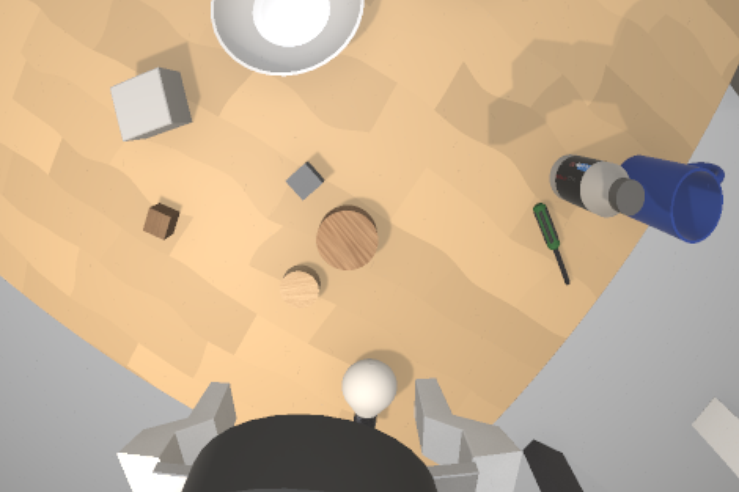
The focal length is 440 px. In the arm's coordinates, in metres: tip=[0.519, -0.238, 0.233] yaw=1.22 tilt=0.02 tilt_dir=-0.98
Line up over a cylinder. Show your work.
Cylinder: pixel (346, 238)
Going straight down, the gripper lands at: (342, 243)
Gap right in the picture ≈ 0.004 m
Gap up in the picture ≈ 0.005 m
Picture right, in the arm's axes = (cos(yaw), sin(yaw)) = (cos(1.22), sin(1.22)) = (0.344, 0.939)
Picture up, in the arm's axes = (-sin(yaw), cos(yaw)) = (-0.939, 0.344)
Move = gap right · picture right + gap up · picture up = 0.004 · (0.344, 0.939) + 0.005 · (-0.939, 0.344) = (-0.003, 0.005) m
Target = tip + move = (0.519, -0.238) + (-0.003, 0.005) = (0.516, -0.233) m
Length of the move = √((-0.003)² + 0.005²) = 0.006 m
Lined up to begin with (within 0.02 m)? 0.006 < 0.02, so yes
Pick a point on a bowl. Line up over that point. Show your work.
Bowl: pixel (286, 3)
Going straight down, the gripper lands at: (342, 243)
Gap right in the picture ≈ -0.047 m
Gap up in the picture ≈ 0.233 m
Picture right, in the arm's axes = (cos(yaw), sin(yaw)) = (cos(1.22), sin(1.22)) = (0.344, 0.939)
Picture up, in the arm's axes = (-sin(yaw), cos(yaw)) = (-0.939, 0.344)
Move = gap right · picture right + gap up · picture up = -0.047 · (0.344, 0.939) + 0.233 · (-0.939, 0.344) = (-0.235, 0.036) m
Target = tip + move = (0.519, -0.238) + (-0.235, 0.036) = (0.284, -0.202) m
Length of the move = √((-0.235)² + 0.036²) = 0.238 m
Lined up to begin with (within 0.02 m)? 0.238 ≥ 0.02, so no
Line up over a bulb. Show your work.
Bulb: pixel (368, 389)
Going straight down, the gripper lands at: (342, 243)
Gap right in the picture ≈ 0.021 m
Gap up in the picture ≈ -0.145 m
Picture right, in the arm's axes = (cos(yaw), sin(yaw)) = (cos(1.22), sin(1.22)) = (0.344, 0.939)
Picture up, in the arm's axes = (-sin(yaw), cos(yaw)) = (-0.939, 0.344)
Move = gap right · picture right + gap up · picture up = 0.021 · (0.344, 0.939) + (-0.145) · (-0.939, 0.344) = (0.143, -0.030) m
Target = tip + move = (0.519, -0.238) + (0.143, -0.030) = (0.662, -0.268) m
Length of the move = √(0.143² + (-0.030)²) = 0.146 m
Lined up to begin with (within 0.02 m)? 0.146 ≥ 0.02, so no
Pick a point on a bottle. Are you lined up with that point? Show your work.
Bottle: pixel (596, 186)
Going straight down, the gripper lands at: (342, 243)
Gap right in the picture ≈ 0.219 m
Gap up in the picture ≈ 0.063 m
Picture right, in the arm's axes = (cos(yaw), sin(yaw)) = (cos(1.22), sin(1.22)) = (0.344, 0.939)
Picture up, in the arm's axes = (-sin(yaw), cos(yaw)) = (-0.939, 0.344)
Move = gap right · picture right + gap up · picture up = 0.219 · (0.344, 0.939) + 0.063 · (-0.939, 0.344) = (0.016, 0.227) m
Target = tip + move = (0.519, -0.238) + (0.016, 0.227) = (0.535, -0.011) m
Length of the move = √(0.016² + 0.227²) = 0.228 m
Lined up (within 0.02 m)? 0.228 ≥ 0.02, so no
